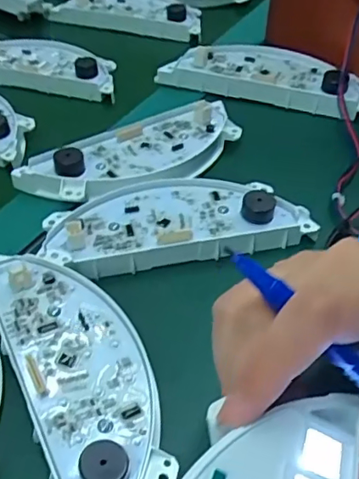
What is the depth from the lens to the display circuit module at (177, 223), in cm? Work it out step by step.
Opposite edges: (37, 253), (307, 210)
Physical size parallel to the image plane ≈ 18.0 cm
Size in pixels = √((307 - 37)² + (253 - 210)²) = 273 px
Focal length ≈ 530 px
Depth = focal length × physical size / size in pixels = 530 × 18.0 / 273 = 34.9 cm
